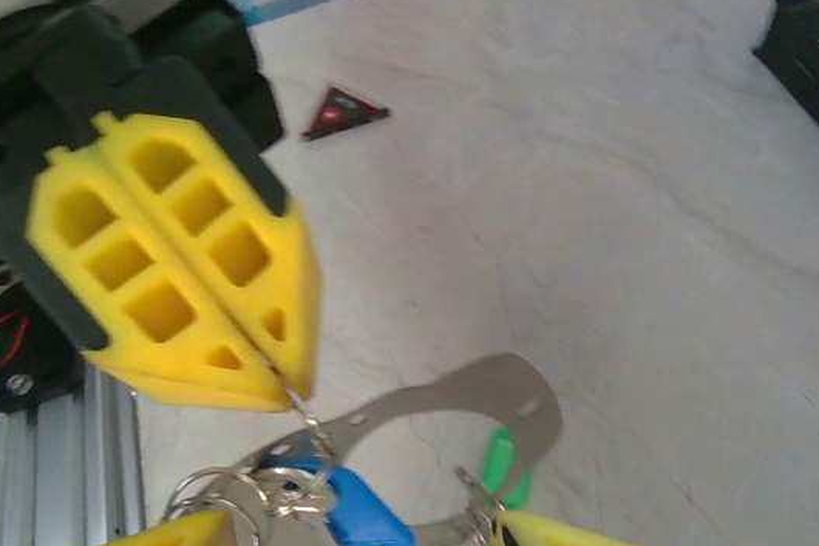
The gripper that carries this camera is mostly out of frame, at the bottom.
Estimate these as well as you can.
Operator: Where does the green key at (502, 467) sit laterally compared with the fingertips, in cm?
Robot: right by 7.1 centimeters
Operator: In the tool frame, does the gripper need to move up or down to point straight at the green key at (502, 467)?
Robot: down
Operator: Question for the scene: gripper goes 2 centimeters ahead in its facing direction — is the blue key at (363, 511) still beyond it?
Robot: yes
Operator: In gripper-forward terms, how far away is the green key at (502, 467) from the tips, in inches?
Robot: approx. 6.5 inches
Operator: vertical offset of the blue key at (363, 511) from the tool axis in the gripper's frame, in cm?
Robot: down by 2.3 centimeters
